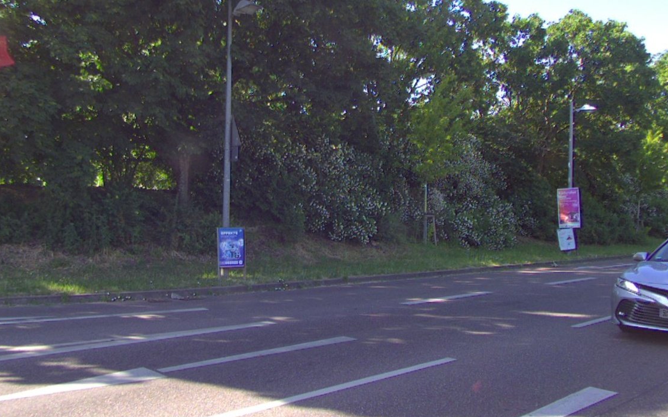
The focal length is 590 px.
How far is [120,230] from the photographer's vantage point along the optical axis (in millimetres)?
14299

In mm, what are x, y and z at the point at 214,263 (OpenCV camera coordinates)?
(-3116, 1371, 15134)

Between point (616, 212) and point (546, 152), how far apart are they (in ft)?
38.7

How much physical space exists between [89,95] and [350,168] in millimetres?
11462

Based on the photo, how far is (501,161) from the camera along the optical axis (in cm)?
3268

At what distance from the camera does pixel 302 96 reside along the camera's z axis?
14792 mm

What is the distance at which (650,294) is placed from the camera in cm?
823

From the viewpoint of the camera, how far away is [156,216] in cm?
1684

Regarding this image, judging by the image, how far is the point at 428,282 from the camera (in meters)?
15.1

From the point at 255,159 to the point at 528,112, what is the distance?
18562 mm

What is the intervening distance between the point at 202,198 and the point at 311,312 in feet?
31.5

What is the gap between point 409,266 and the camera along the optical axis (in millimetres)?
17461

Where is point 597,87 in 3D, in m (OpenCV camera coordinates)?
(12.92, -5.80, 32.23)

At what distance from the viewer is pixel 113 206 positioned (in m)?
14.4

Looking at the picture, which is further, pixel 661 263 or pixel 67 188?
pixel 67 188

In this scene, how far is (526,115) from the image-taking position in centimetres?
3311

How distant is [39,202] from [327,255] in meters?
8.63

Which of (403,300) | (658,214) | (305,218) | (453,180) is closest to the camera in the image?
(403,300)

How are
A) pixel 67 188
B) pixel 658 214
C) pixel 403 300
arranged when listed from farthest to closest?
pixel 658 214 > pixel 67 188 > pixel 403 300

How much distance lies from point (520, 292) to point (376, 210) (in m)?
8.50

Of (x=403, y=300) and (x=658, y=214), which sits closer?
(x=403, y=300)

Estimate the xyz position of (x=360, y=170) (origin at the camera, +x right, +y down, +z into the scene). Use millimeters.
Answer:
(922, -1353, 22279)

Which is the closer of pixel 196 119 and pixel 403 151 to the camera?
pixel 196 119
